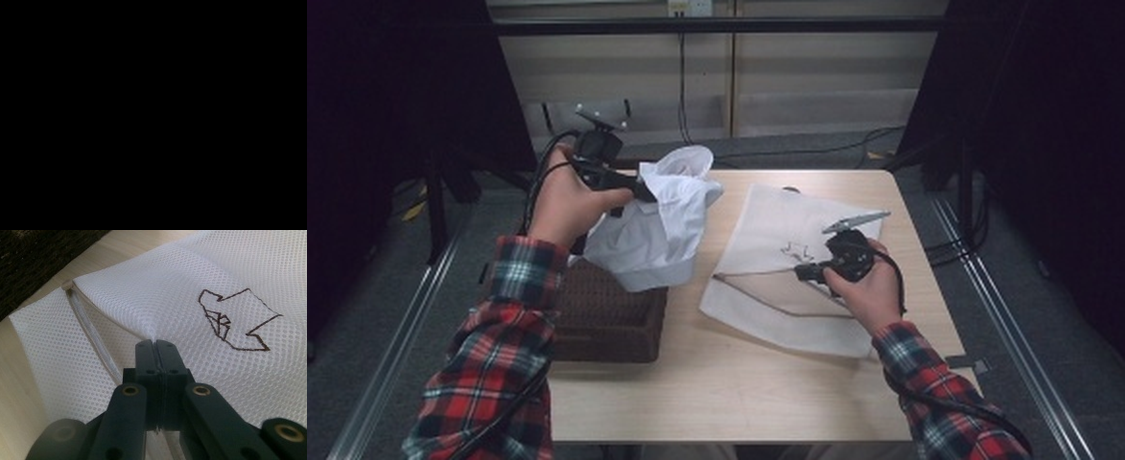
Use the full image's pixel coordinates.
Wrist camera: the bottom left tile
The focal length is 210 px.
Relative to the camera, the spot at (103, 257) sits at a depth of 28.1 cm.
Taking depth into account, the spot at (256, 369) and the spot at (185, 427) are 10.6 cm apart.
Seen from the camera, of the spot at (256, 369) and the spot at (185, 427) the further one is the spot at (256, 369).
The spot at (80, 247) is at a depth of 28.7 cm.
The range from the camera to the spot at (32, 345) is 17.6 cm.
